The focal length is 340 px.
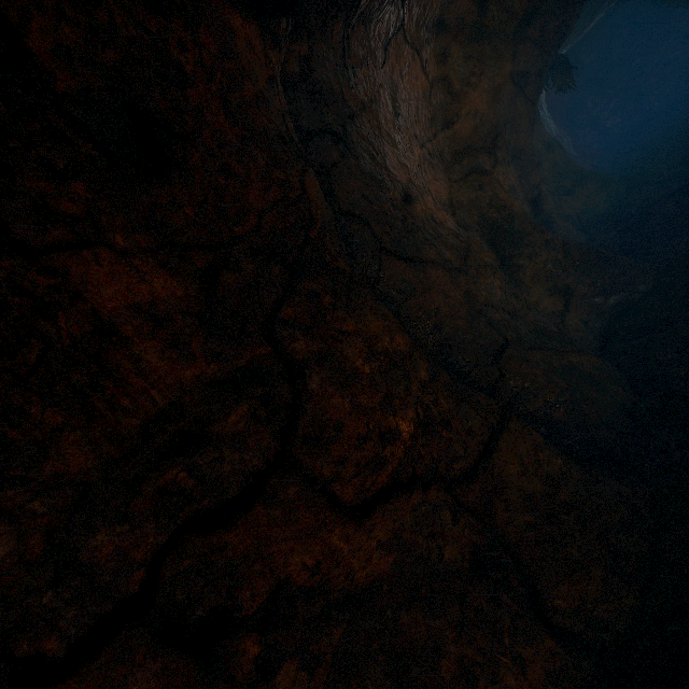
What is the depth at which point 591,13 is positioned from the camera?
34.3 feet

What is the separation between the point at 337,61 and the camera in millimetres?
3109

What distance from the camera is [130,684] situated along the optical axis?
48.8 inches

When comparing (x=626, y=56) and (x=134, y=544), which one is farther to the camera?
(x=626, y=56)

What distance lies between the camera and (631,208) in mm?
8133

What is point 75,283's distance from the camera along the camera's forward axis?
1592mm

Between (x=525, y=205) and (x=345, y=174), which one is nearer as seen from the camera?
(x=345, y=174)

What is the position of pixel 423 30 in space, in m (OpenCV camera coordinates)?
(0.98, -3.88, 4.25)

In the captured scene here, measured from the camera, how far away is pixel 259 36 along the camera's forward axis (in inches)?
91.5

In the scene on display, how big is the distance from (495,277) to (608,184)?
348 inches

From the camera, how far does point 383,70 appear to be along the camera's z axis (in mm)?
3762

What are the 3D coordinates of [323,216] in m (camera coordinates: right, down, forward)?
(-0.17, -1.06, 2.86)

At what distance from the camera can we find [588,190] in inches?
391

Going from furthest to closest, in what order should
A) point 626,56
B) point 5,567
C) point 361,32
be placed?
1. point 626,56
2. point 361,32
3. point 5,567

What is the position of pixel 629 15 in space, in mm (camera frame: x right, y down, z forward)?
(12547, -14492, 15180)

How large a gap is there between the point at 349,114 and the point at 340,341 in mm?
2381

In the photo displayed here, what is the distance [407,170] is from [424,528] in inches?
146

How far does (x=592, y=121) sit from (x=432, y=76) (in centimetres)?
2030

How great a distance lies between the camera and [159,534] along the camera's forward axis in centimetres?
157

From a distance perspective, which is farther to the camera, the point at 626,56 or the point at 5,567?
the point at 626,56

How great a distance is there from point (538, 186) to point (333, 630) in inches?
361

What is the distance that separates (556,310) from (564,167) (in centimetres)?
796

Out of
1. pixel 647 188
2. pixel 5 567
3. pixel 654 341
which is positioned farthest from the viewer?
pixel 647 188
